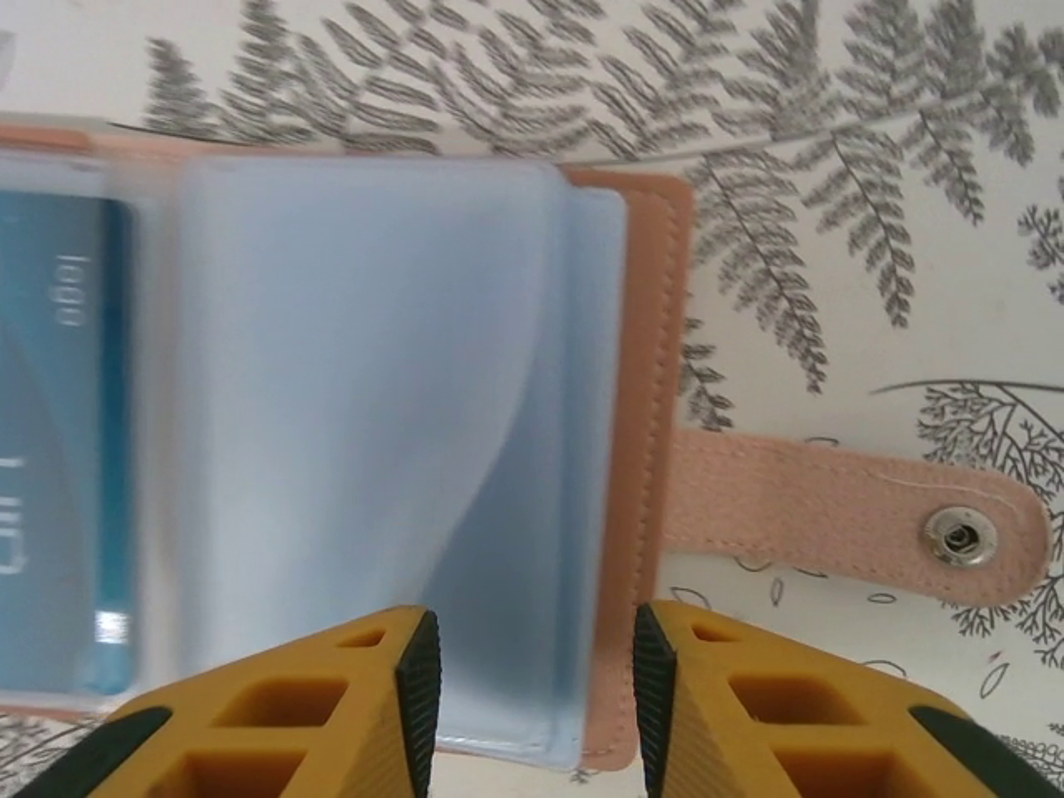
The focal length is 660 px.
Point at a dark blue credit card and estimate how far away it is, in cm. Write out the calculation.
Pixel: (64, 245)
Edges: (67, 197), (67, 692)
Span in pixels = 692 - 197 = 495 px
Actual span ≈ 8.5 cm
Distance from the camera = focal length × actual span / span in pixels = 660 × 8.5 / 495 = 11.3 cm
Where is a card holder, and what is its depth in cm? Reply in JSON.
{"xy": [700, 491], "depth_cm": 11.5}
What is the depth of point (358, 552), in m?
0.11
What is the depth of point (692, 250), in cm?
11.2
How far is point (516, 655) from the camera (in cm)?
11.2
